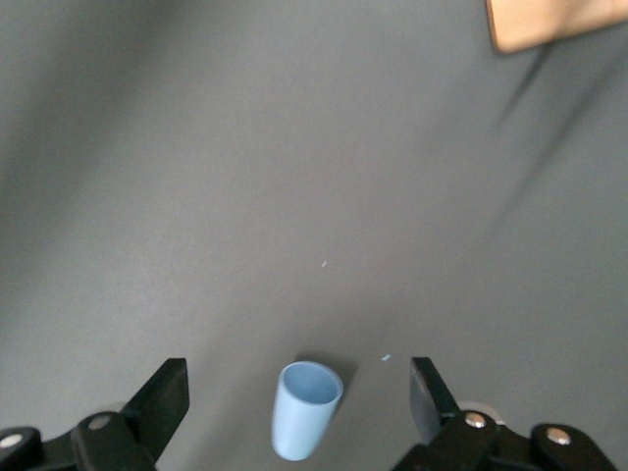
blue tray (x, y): no blue tray visible
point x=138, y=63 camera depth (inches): 16.8
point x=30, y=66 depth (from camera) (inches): 16.8
